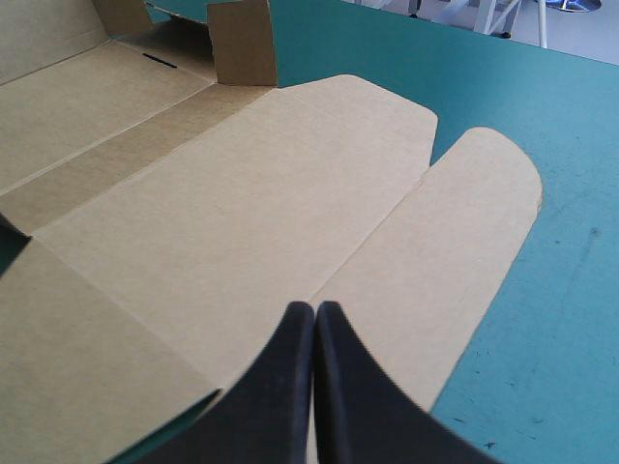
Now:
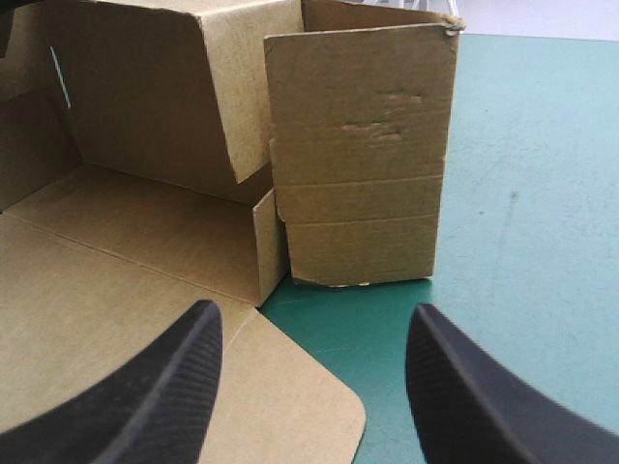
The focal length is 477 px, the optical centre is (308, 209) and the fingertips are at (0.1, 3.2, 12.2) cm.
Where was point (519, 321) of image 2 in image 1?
[580, 360]
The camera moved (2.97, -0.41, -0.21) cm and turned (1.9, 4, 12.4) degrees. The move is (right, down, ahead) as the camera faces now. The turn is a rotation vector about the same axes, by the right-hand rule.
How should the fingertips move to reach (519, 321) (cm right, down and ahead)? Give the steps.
Match in image 1: (580, 360)
Lens distortion: small
Corrected for the turn = (580, 360) rotated by (-1.9, -4, -12.4) degrees = (566, 314)
Shift in x = 566 − 519 = 47 px
Pixels from centre = 566 − 308 = 258 px
Depth = (focal length × move right − pixels from centre × move ahead) ÷ shift = (477 × 2.97 − 258 × (-0.21)) ÷ 47 = (1416.69 − (-54.18)) ÷ 47 = 1470.87 ÷ 47 = 31.3 cm
Right of the camera ≈ 13.7 cm
Down from the camera ≈ 7.3 cm
From the fingertips = (right, down, depth) − fingertips = (13.7, 7.3, 31.3) − (0.1, 3.2, 12.2) = (13.6, 4.1, 19.1) cm
Between the fingers? no
